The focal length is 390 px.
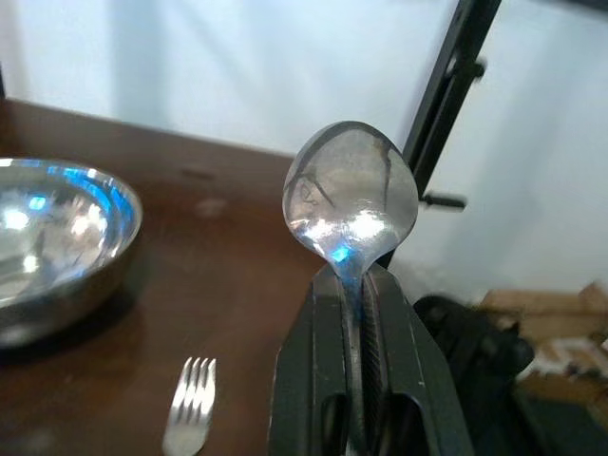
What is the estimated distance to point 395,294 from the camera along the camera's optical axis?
0.286 ft

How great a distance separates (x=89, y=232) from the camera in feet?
0.90

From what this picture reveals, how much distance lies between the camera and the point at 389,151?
0.410 ft

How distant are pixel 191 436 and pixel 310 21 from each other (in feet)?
2.47

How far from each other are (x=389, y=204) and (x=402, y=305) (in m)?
0.04

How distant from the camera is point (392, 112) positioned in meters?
0.85

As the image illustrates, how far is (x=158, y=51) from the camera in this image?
779mm

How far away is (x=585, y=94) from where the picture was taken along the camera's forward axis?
81.6 centimetres

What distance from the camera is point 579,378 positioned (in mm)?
954

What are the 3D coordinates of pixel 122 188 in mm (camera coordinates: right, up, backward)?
(-134, 26, -285)

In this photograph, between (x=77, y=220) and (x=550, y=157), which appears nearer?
(x=77, y=220)

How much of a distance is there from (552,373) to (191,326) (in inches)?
39.82

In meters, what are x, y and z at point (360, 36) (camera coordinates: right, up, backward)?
(0.117, 0.376, -0.770)

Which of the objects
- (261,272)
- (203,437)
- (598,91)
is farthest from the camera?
(598,91)

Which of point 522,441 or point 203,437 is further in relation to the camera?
point 522,441

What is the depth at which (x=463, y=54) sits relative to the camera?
0.61 m

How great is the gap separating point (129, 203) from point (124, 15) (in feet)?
2.12

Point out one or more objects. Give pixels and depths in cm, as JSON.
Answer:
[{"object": "spoon", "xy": [351, 195], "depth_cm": 11.4}]
